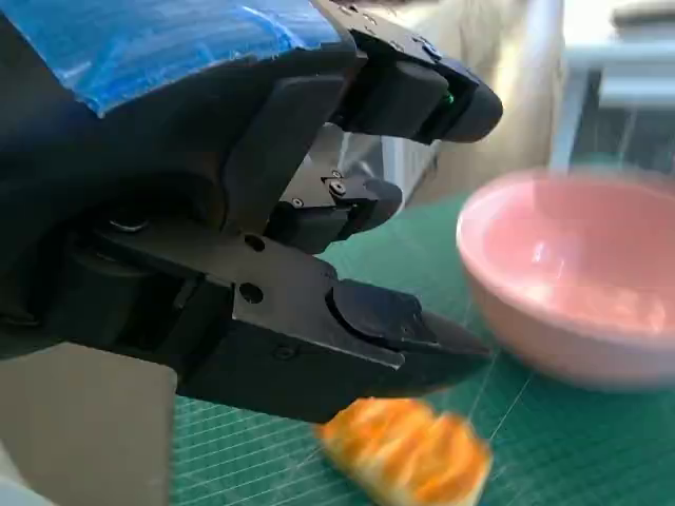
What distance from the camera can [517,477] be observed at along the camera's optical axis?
25.5cm

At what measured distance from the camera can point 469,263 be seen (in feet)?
0.893

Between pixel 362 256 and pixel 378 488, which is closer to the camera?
pixel 378 488

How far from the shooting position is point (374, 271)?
17.16 inches

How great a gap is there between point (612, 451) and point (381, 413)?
0.148 meters

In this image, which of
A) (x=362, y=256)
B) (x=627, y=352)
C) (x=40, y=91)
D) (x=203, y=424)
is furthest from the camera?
(x=362, y=256)

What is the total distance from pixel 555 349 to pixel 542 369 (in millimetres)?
42

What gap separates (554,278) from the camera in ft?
1.240

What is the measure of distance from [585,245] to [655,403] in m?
0.144

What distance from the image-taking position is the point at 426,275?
16.56 inches

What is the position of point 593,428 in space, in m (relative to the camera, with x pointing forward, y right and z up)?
(0.273, 0.172, -0.115)

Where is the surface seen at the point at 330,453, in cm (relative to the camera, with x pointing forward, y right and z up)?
(26.9, -0.4, -13.0)

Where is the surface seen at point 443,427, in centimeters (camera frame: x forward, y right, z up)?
(25.6, 6.7, -10.7)

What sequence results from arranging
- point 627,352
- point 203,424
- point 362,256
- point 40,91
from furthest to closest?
point 362,256, point 203,424, point 627,352, point 40,91

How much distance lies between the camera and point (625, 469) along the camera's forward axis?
25.1cm

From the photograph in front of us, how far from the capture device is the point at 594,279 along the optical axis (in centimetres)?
36.8

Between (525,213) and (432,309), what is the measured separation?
0.397 ft

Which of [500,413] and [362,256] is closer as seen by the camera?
[500,413]

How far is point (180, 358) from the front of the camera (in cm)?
6.9

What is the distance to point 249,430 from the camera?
0.304m

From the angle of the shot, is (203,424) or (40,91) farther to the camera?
(203,424)

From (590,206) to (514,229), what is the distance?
2.80 inches

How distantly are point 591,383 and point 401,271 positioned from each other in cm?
20.3
